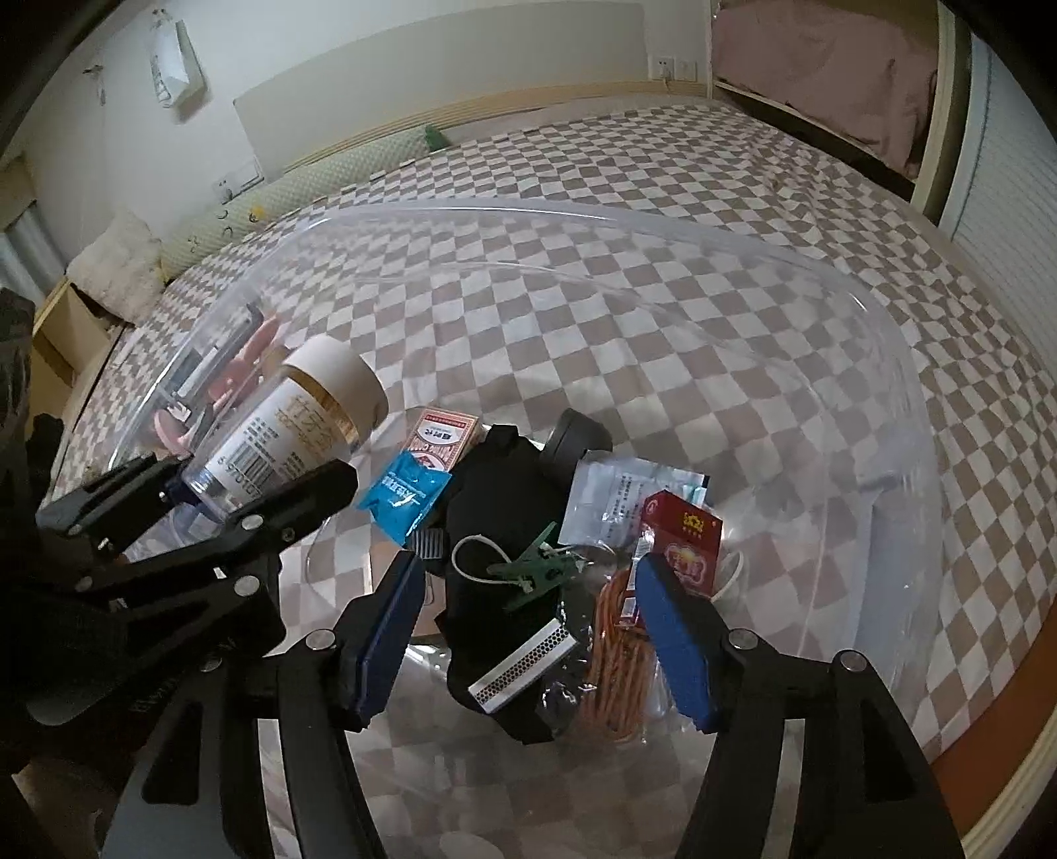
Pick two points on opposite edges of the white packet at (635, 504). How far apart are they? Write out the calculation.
True size ~ 6.3 cm
Endpoints: (627, 552), (643, 459)
Apparent size = sqrt((643 - 627)**2 + (552 - 459)**2) = 94 px
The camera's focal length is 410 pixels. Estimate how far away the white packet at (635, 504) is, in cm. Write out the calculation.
Depth = focal length * true size / apparent size = 410 * 6.3 / 94 = 27.5 cm
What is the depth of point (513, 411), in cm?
37.2
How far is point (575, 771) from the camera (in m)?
0.209
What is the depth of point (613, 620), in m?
0.228
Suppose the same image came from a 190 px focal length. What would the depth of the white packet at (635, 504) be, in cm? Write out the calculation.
Depth = focal length * true size / apparent size = 190 * 6.3 / 94 = 12.7 cm
